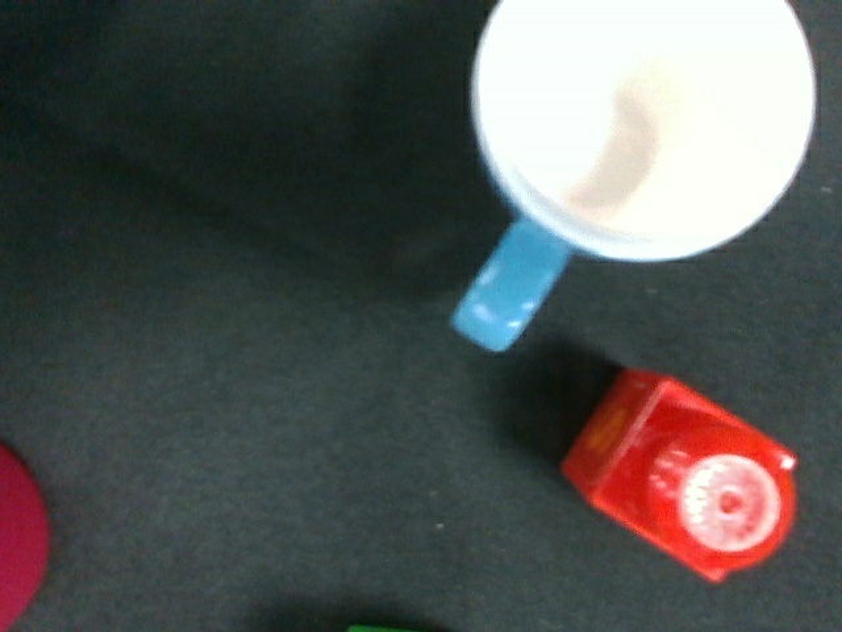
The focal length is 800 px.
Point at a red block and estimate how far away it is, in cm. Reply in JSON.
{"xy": [684, 474], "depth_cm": 15.0}
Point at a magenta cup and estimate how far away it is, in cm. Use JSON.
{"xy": [16, 540], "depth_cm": 18.9}
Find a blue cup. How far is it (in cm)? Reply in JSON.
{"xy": [645, 119], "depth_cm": 19.5}
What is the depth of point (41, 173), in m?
0.207
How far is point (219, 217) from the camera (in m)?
0.207
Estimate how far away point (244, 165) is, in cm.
20.6
